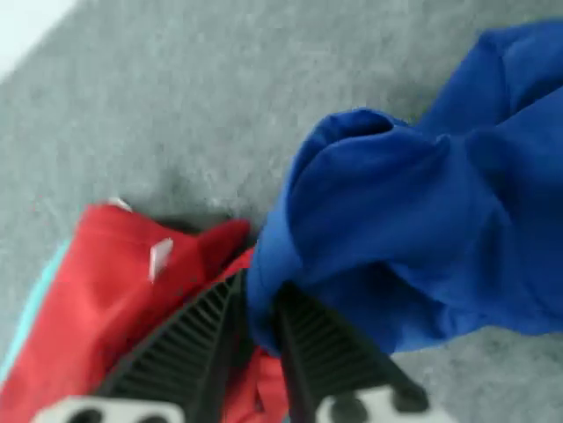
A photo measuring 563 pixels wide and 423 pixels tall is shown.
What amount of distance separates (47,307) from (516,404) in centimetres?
24.6

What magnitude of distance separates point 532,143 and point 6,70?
476mm

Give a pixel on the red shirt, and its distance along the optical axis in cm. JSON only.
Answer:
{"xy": [97, 290], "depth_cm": 21.5}

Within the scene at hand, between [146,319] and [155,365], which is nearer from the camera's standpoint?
[155,365]

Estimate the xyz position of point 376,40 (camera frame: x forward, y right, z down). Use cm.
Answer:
(23.9, 5.7, -10.2)

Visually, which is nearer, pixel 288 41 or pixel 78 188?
pixel 288 41

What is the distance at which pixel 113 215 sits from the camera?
233 mm

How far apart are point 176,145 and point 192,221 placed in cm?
7.1

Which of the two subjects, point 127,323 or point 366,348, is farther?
point 127,323

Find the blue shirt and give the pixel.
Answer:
(421,220)

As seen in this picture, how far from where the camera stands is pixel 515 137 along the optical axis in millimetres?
169

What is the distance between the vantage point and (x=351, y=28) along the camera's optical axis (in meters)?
0.247

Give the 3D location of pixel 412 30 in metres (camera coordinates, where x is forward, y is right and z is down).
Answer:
(0.230, 0.076, -0.104)

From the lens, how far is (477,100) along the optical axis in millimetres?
183

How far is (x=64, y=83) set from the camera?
37.0 centimetres

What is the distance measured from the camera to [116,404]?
0.072 metres

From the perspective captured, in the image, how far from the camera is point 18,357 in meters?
0.213

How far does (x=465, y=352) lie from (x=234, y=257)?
0.456 feet

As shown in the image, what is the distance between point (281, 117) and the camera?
10.32 inches
